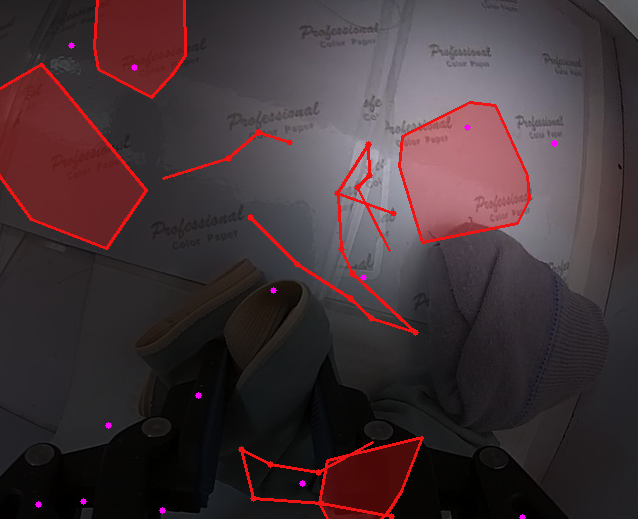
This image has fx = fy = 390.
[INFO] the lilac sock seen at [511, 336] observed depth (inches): 4.5
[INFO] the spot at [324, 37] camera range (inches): 5.3
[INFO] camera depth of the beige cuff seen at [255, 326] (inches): 4.1
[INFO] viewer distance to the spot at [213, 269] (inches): 5.1
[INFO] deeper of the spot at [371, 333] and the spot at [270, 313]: spot at [371, 333]
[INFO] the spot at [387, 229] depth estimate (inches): 5.5
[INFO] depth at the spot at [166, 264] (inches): 5.0
